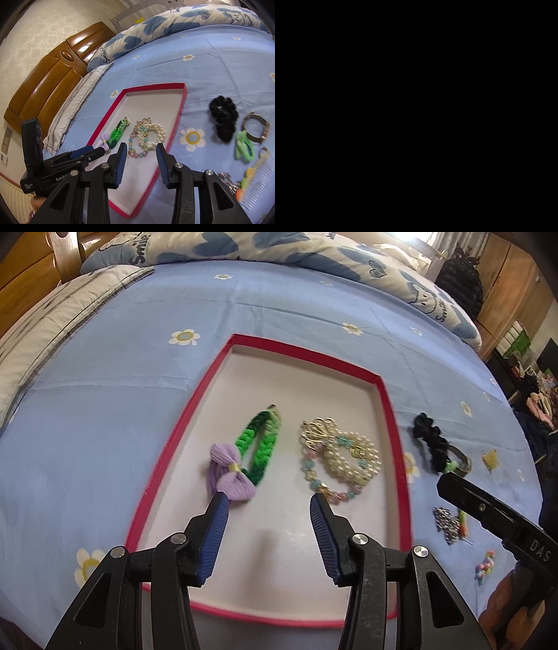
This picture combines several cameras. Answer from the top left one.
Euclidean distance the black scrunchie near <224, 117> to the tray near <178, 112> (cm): 9
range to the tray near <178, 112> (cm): 19
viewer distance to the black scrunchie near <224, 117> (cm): 13
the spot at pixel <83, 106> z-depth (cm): 54
